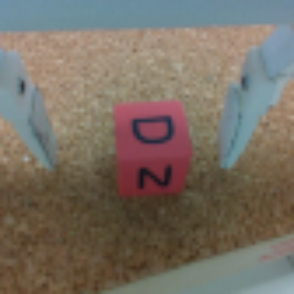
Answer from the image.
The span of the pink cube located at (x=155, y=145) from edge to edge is 0.033 metres.
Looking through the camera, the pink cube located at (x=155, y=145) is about 0.167 metres away.
